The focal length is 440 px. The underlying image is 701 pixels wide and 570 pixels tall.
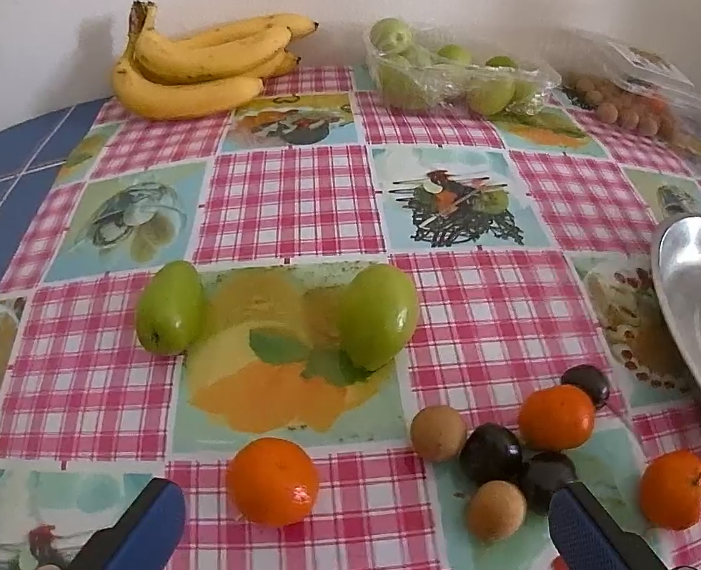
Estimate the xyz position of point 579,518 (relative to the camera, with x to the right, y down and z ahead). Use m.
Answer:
(0.051, 0.050, 0.077)

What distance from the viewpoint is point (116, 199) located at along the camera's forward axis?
319mm

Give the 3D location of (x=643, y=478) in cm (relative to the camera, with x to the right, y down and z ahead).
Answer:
(14.7, 9.0, 16.7)

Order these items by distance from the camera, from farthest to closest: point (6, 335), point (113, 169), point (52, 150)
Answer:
point (52, 150) > point (113, 169) > point (6, 335)

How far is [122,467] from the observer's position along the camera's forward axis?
183 mm

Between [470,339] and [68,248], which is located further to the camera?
[68,248]

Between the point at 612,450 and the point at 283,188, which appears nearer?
the point at 612,450

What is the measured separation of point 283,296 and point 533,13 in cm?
48.0

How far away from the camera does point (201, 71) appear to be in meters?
0.382

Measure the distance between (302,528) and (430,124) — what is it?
348 mm

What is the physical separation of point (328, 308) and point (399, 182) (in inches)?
5.19

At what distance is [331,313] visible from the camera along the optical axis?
0.809 ft

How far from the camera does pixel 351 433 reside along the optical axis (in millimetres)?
200

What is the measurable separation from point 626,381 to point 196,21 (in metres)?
0.543

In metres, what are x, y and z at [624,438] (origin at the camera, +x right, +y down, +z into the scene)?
(0.150, 0.078, 0.195)

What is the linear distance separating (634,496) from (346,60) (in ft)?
1.700

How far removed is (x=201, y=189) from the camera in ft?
1.057

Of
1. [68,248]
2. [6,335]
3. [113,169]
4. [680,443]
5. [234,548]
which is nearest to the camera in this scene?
[234,548]

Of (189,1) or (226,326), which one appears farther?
(189,1)

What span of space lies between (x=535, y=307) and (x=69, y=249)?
0.331 meters

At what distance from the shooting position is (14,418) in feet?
0.645

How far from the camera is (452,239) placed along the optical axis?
0.289m

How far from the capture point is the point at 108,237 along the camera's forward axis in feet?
0.963
